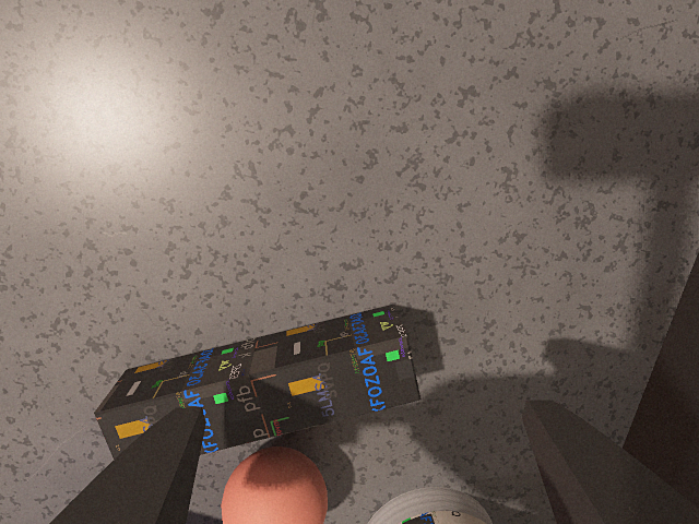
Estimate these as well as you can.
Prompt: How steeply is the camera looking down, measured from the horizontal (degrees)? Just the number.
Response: 74

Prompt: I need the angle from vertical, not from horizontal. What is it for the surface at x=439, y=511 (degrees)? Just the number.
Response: 1

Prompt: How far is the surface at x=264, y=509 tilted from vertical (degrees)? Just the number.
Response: 54

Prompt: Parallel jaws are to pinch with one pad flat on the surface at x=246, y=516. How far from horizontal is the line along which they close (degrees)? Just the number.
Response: 52

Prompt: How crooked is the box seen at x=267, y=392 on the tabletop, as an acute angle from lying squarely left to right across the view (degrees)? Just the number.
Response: 13

